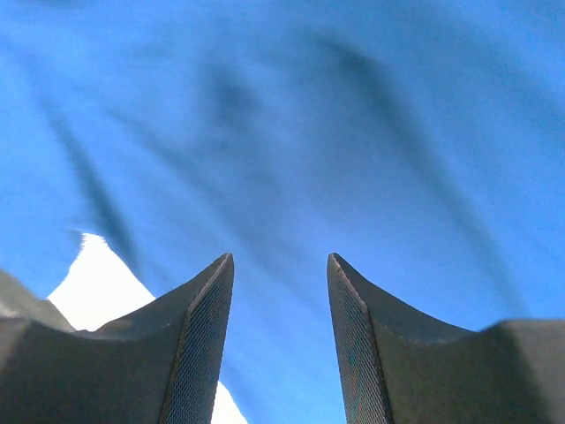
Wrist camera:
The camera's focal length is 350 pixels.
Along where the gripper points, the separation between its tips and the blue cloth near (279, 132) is 9 centimeters.
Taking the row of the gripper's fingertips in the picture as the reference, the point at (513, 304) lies below it.
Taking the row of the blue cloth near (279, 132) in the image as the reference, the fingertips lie below it.
